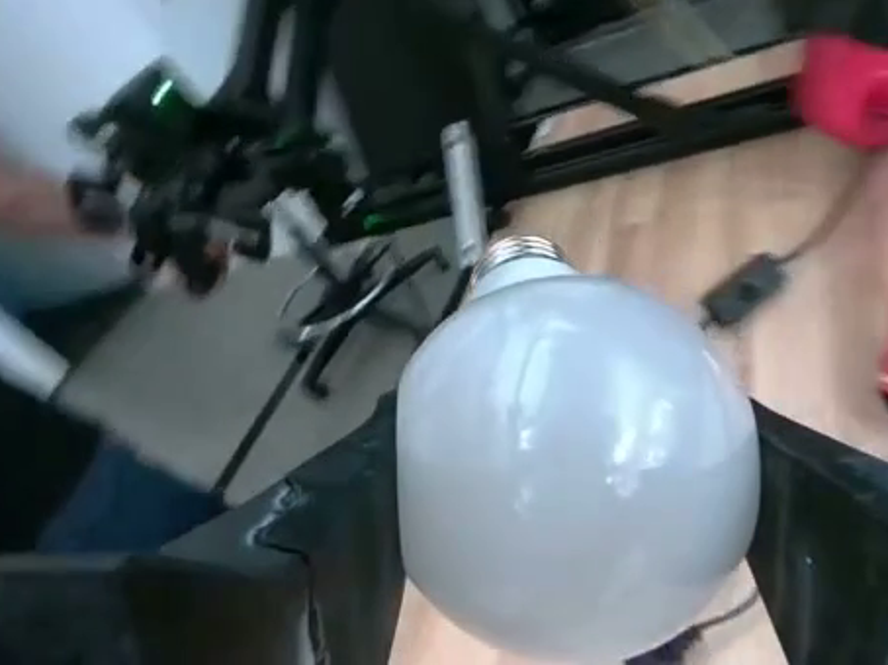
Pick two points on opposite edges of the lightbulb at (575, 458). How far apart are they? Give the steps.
True span ≈ 5.5 cm
Edge pixels: (457, 624), (680, 314)
Apparent span = √((680 - 457)² + (624 - 314)²) = 382 px
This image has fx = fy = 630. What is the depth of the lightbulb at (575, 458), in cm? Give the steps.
Distance from the camera = focal length · true span / apparent span = 630 · 5.5 / 382 = 9.1 cm
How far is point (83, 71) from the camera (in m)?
2.572
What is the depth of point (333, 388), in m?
2.007
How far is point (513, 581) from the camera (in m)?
0.084
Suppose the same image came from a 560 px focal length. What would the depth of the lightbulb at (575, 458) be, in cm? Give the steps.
Distance from the camera = focal length · true span / apparent span = 560 · 5.5 / 382 = 8.1 cm
